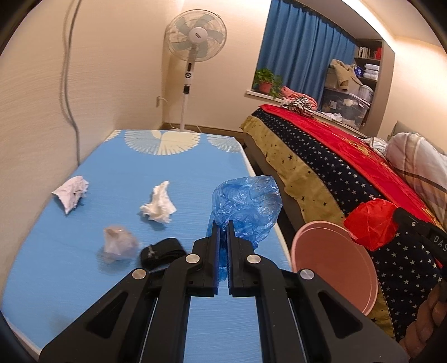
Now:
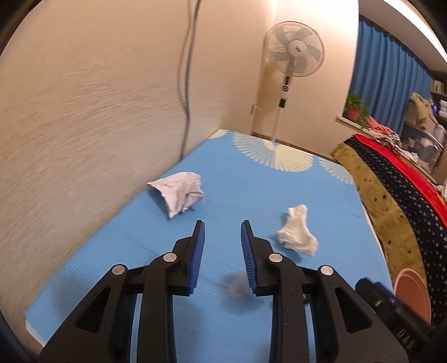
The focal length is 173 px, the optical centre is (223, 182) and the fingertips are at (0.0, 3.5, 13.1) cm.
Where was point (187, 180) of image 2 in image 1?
[75, 183]
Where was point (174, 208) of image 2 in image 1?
[68, 205]
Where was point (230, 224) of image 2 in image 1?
[111, 209]
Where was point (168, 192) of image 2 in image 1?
[63, 195]
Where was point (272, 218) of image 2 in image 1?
[145, 198]
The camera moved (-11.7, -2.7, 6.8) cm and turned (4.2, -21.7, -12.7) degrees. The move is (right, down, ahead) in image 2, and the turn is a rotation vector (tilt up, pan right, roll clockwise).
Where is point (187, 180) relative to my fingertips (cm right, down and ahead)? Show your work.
Same point in image 1: (75, 183)
Lens distortion: too large to triangulate
Depth by eye: about 26.1 cm
Right of the camera = (x - centre x) * depth / focal length = (187 - 223) * 26.1 / 173 = -5.4 cm
Down from the camera = (y - centre y) * depth / focal length = (180 - 182) * 26.1 / 173 = -0.3 cm
Offset = (right, down, depth) - fingertips = (-5.4, -0.3, 26.1) - (0.0, 3.5, 13.1) = (-5.4, -3.8, 13.0) cm
Between the fingers? no
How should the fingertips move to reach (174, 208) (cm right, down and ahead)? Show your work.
Same point in image 1: (68, 205)
Lens distortion: too large to triangulate
Depth by eye: about 23.3 cm
Right of the camera: about -6.9 cm
Down from the camera: about 3.5 cm
Offset = (right, down, depth) - fingertips = (-6.9, 3.5, 23.3) - (0.0, 3.5, 13.1) = (-6.9, 0.0, 10.2) cm
Between the fingers? no
